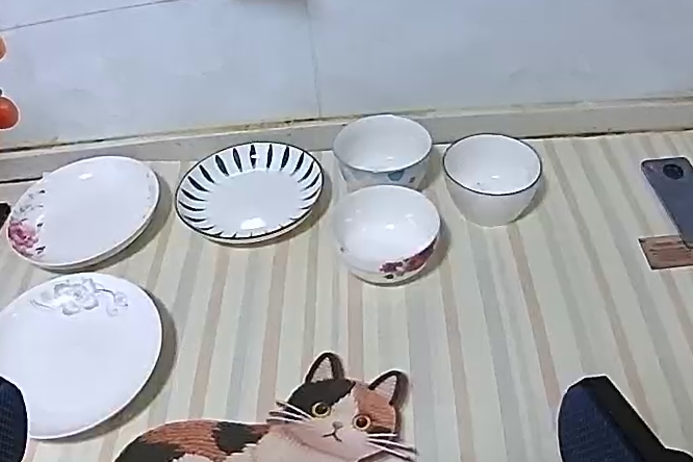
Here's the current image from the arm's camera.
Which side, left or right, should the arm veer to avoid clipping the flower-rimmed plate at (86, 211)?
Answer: right
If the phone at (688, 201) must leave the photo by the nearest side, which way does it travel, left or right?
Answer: right
